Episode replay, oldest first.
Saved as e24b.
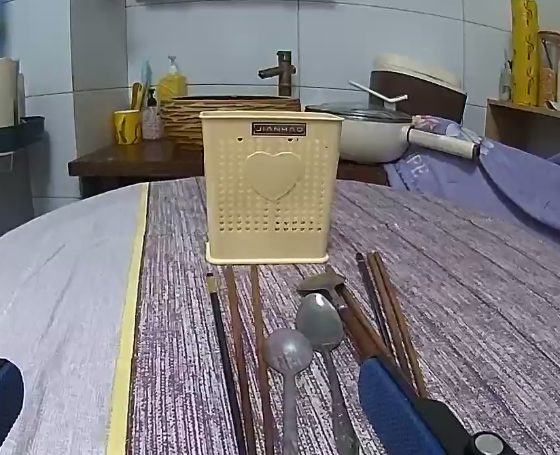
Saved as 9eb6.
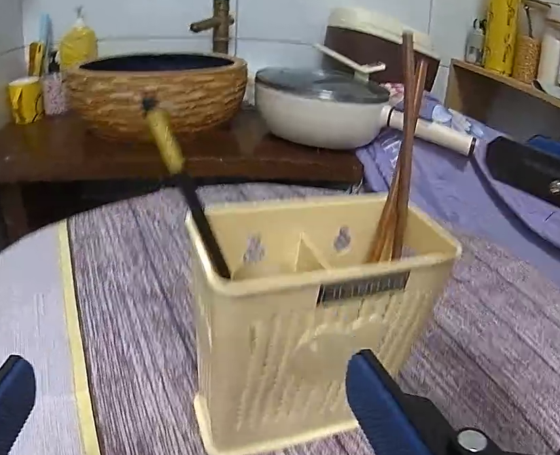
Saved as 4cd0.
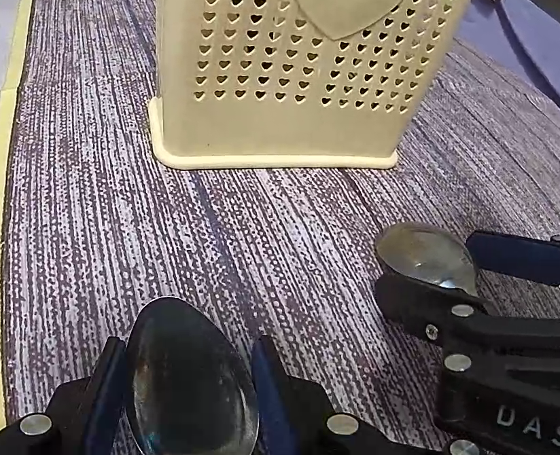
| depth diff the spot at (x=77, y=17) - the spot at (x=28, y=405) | 17.5 cm |
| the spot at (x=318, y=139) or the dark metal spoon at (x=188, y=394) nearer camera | the dark metal spoon at (x=188, y=394) |
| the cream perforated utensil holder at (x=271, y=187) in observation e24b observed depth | 41.5 cm |
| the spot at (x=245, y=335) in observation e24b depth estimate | 31.5 cm |
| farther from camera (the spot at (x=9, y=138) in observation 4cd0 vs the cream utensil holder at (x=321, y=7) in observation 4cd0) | the spot at (x=9, y=138) in observation 4cd0 |
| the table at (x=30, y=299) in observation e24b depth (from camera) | 32.9 cm |
